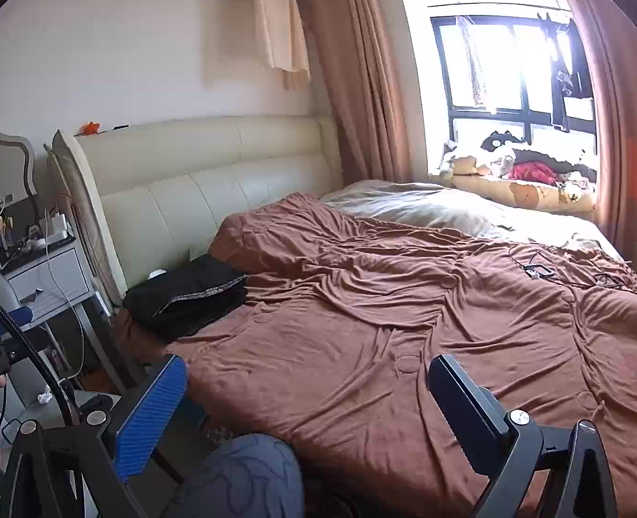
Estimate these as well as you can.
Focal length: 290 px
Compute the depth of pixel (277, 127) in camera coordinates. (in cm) Around 160.9 centimeters
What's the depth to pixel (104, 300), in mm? Around 773 millimeters
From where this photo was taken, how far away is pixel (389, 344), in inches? Around 21.1 inches
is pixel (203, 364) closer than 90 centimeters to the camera Yes
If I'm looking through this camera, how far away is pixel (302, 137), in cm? Around 178.4 centimeters
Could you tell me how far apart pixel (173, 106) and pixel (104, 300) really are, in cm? Around 91.7 centimeters
